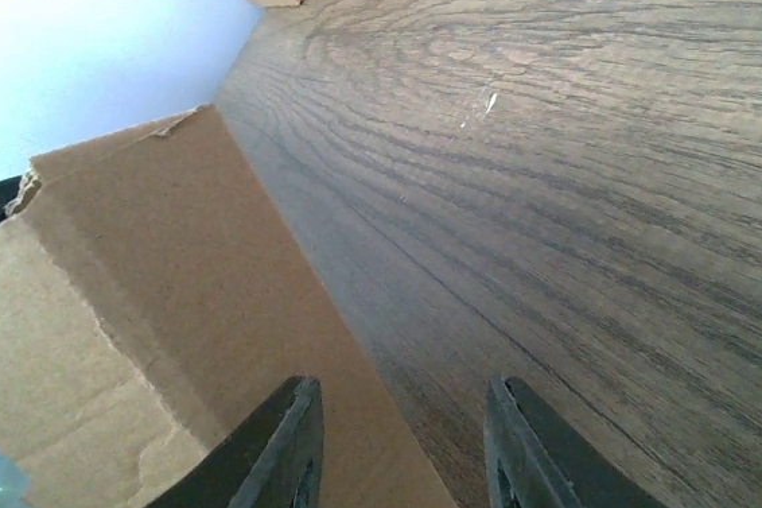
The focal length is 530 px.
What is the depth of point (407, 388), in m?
0.215
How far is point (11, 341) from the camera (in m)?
0.085
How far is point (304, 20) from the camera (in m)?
0.520
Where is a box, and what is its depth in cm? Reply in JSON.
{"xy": [147, 298], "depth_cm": 8.4}
